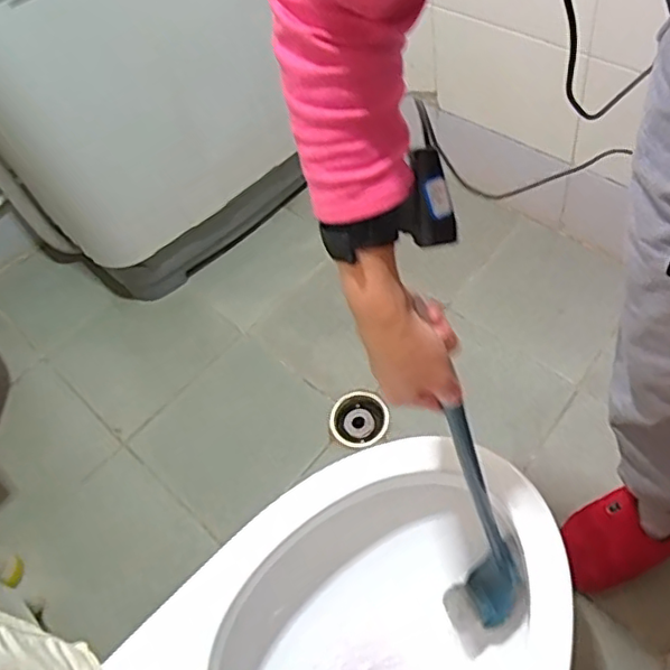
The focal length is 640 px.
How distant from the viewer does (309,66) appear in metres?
0.34

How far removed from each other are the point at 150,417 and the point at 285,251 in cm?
47.0

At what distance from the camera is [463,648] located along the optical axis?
788 millimetres

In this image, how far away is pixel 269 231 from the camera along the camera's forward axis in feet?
5.29

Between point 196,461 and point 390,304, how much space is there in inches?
36.19

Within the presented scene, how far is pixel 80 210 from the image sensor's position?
130.6 cm

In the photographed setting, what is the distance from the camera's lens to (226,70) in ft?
4.26

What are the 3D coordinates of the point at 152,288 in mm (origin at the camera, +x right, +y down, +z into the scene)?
(-402, -113, 1455)

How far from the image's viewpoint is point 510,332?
4.295 feet

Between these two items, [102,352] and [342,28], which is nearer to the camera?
[342,28]

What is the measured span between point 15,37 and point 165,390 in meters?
0.71

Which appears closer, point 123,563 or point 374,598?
point 374,598

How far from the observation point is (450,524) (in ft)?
2.81

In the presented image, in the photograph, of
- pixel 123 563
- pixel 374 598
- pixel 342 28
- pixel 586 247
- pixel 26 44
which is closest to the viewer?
pixel 342 28

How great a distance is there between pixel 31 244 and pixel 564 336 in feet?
4.20

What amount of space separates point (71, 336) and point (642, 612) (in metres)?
1.20

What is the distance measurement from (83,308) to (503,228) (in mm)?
970

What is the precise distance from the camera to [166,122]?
1.30 meters

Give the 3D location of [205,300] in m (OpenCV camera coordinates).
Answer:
(-0.289, -0.086, 1.473)

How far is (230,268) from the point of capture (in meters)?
1.51

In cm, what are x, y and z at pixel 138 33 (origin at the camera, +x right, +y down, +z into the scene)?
(-35.0, -53.7, 108.4)

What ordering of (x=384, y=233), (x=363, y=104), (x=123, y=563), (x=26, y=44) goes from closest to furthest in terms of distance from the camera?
1. (x=363, y=104)
2. (x=384, y=233)
3. (x=26, y=44)
4. (x=123, y=563)

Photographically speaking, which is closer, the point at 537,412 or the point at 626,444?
the point at 626,444
